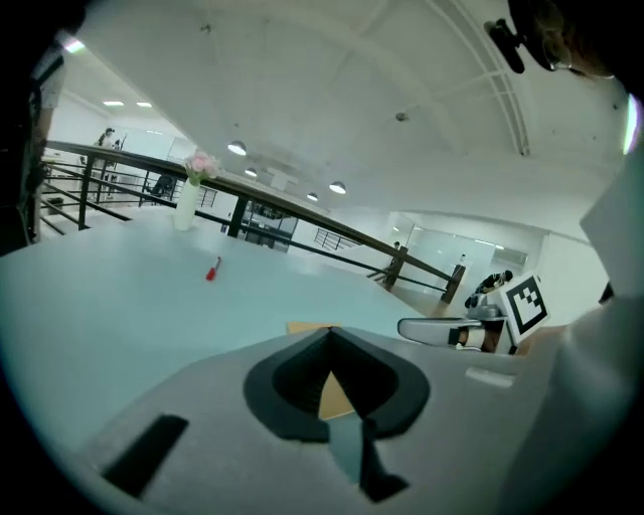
**Is distance camera to point 335,131 smaller than 7 m? Reply YES or NO.**
YES

**Which one is closer to the lens, point 313,192 or point 264,126, in this image?**
Point 264,126

**What's the distance to point 264,281 from the camera position? Report lengths in m.**
0.40 m

**Find the depth of point 398,143. Report lengths in m.**
2.92 m

**What is the distance between the camera and point 456,303? Report lengths in m.**
3.31 m

